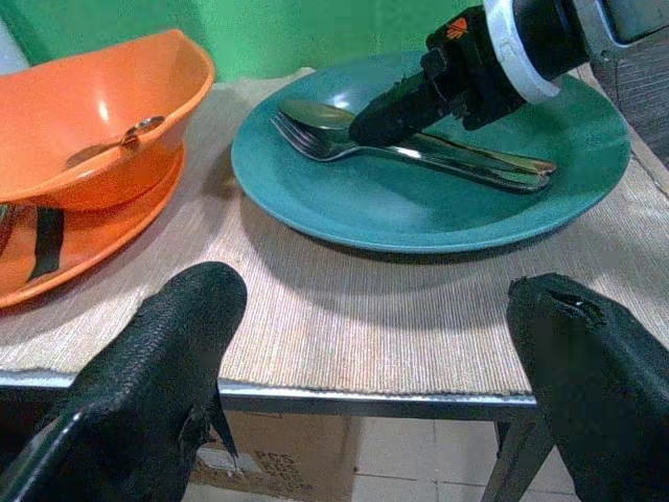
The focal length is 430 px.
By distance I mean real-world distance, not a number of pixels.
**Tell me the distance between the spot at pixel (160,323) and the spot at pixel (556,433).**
7.4 centimetres

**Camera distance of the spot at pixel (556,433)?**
Maybe 7.9 centimetres.

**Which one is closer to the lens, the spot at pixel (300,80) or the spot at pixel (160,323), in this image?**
the spot at pixel (160,323)

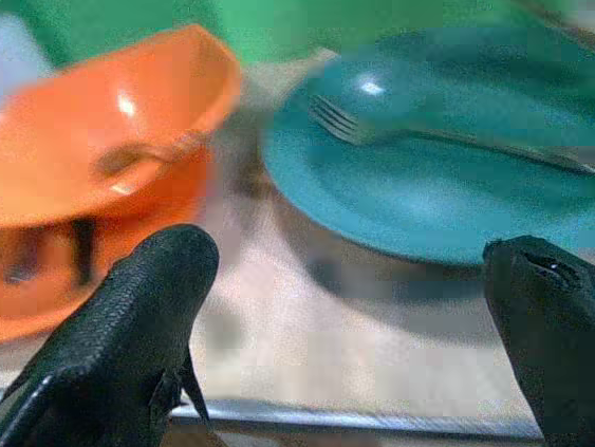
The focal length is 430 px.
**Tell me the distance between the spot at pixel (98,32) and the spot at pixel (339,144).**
26.8 centimetres

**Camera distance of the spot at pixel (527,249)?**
Maybe 8.4 centimetres.

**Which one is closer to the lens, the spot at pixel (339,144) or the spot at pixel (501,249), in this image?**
the spot at pixel (501,249)

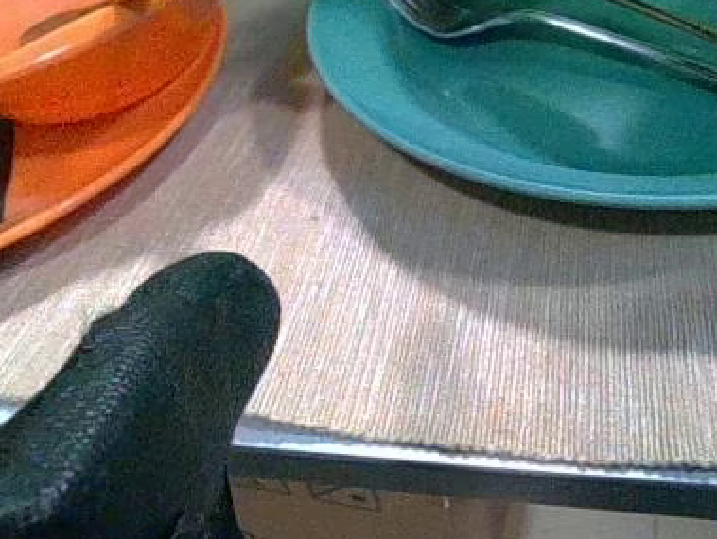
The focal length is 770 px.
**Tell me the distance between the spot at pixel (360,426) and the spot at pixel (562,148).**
10.5 centimetres

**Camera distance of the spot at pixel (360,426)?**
Maybe 18.2 centimetres.

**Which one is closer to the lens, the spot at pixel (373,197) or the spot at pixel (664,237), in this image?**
the spot at pixel (664,237)

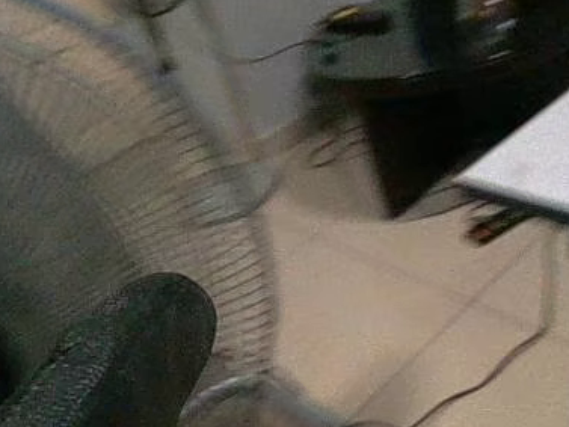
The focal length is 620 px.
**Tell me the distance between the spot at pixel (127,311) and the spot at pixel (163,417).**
1.5 centimetres

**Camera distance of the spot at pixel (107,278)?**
Maybe 36.9 centimetres.

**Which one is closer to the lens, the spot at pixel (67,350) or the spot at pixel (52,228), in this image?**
the spot at pixel (67,350)

